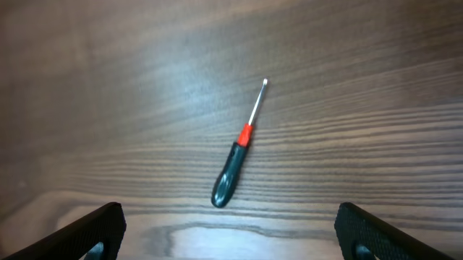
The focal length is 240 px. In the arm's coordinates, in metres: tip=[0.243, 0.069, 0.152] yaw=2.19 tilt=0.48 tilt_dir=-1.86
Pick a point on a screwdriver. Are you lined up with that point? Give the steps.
Screwdriver: pixel (227, 180)
Where the gripper would land: (277, 150)
Gap right in the picture ≈ -0.050 m
Gap up in the picture ≈ -0.032 m
Picture right, in the arm's axes = (cos(yaw), sin(yaw)) = (cos(2.19), sin(2.19)) = (-0.580, 0.814)
Picture up, in the arm's axes = (-sin(yaw), cos(yaw)) = (-0.814, -0.580)
Move = gap right · picture right + gap up · picture up = -0.050 · (-0.580, 0.814) + (-0.032) · (-0.814, -0.580) = (0.055, -0.022) m
Goal = tip + move = (0.243, 0.069) + (0.055, -0.022) = (0.298, 0.047) m
Distance to move = √(0.055² + (-0.022)²) = 0.059 m
Lined up (within 0.02 m)? 0.059 ≥ 0.02, so no
